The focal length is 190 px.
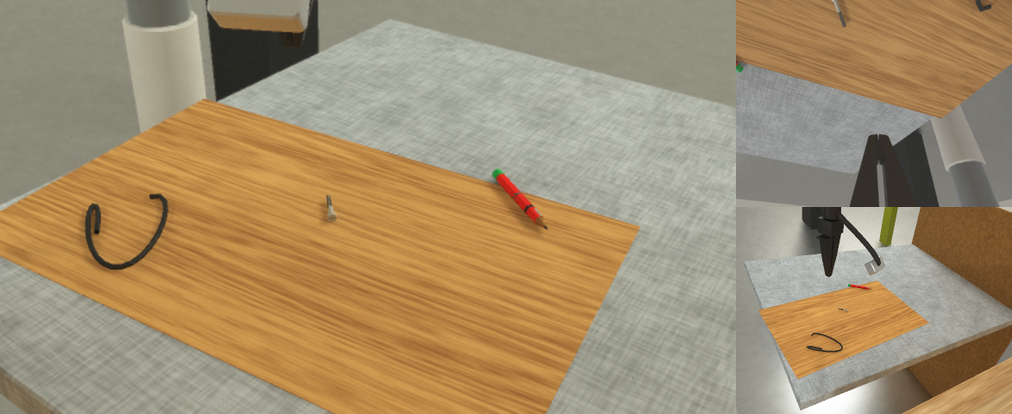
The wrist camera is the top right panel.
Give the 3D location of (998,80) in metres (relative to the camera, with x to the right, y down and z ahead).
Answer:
(0.843, -0.158, 1.358)

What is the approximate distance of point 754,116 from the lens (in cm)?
31.8

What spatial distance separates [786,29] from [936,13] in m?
0.161

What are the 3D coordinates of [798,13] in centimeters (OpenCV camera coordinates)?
(-7.9, -9.3, 19.0)

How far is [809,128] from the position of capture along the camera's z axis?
0.354 meters

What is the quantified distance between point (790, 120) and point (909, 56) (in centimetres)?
23.2

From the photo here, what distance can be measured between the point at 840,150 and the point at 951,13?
34.0cm

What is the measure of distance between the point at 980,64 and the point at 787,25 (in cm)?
24.1

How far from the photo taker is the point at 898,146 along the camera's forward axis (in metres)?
1.740

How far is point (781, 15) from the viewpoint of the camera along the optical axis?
0.623ft

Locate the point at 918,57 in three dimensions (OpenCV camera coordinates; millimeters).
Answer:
(55, -58, 242)

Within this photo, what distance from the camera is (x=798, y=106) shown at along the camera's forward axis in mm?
304

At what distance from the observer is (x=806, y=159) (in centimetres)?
45.9

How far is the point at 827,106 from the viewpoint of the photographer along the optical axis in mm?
307

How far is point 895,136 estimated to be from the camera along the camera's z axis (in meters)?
0.389

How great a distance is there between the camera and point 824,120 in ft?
1.100

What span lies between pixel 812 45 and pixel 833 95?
0.088 meters
